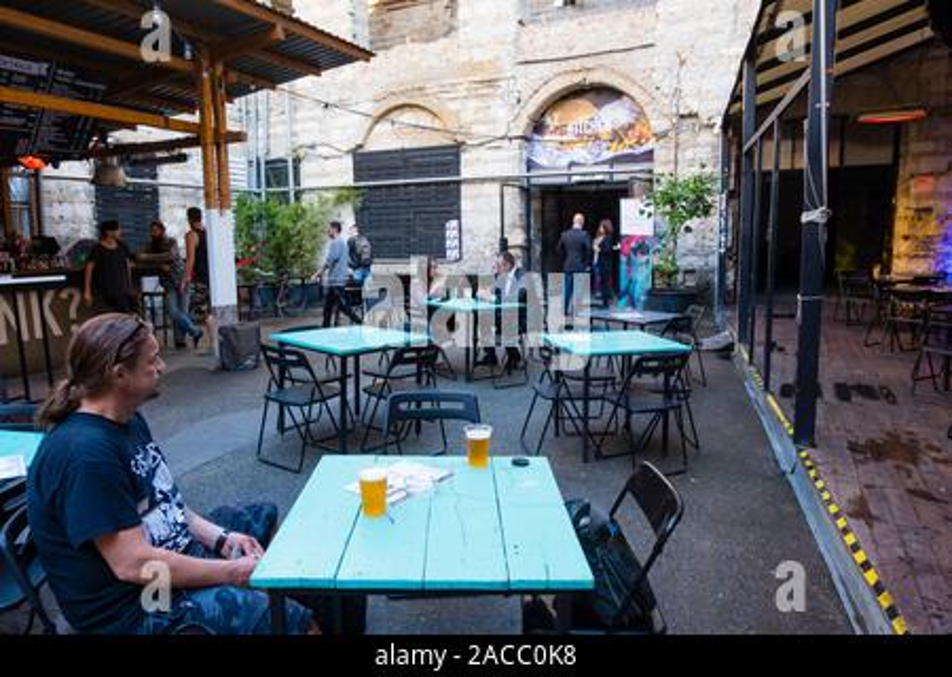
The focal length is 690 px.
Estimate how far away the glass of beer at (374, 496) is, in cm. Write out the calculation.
Opposite edges: (373, 469), (373, 517)
Physical span ≈ 14.8 cm
Apparent span = 517 - 469 = 48 px
Distance = focal length * physical span / apparent span = 690 * 14.8 / 48 = 212.8 cm
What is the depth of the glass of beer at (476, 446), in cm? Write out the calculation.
Opposite edges: (478, 423), (478, 468)
Physical span ≈ 16.3 cm
Apparent span = 468 - 423 = 45 px
Distance = focal length * physical span / apparent span = 690 * 16.3 / 45 = 249.9 cm
